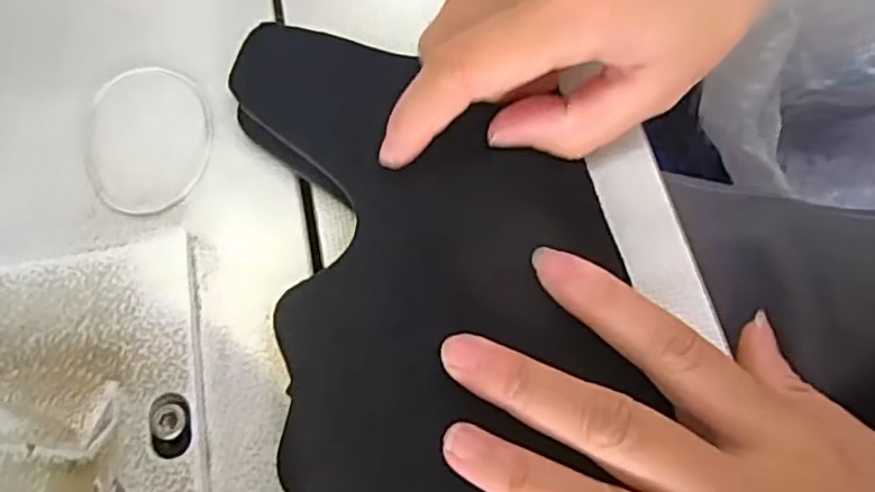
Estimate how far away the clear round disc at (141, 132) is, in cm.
25.5
